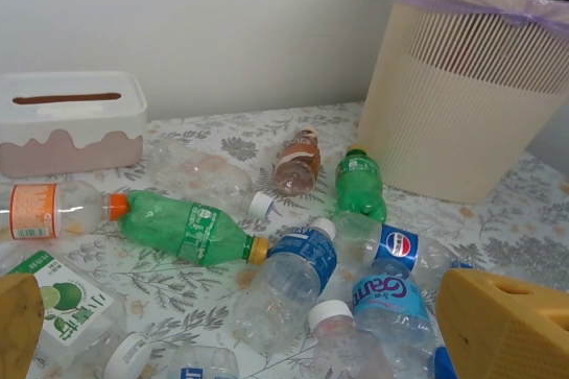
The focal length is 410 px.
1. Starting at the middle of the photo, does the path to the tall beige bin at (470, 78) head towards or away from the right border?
Towards.
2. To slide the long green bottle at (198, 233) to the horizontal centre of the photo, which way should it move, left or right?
Right.
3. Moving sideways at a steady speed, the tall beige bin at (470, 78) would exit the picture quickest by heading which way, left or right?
Right.
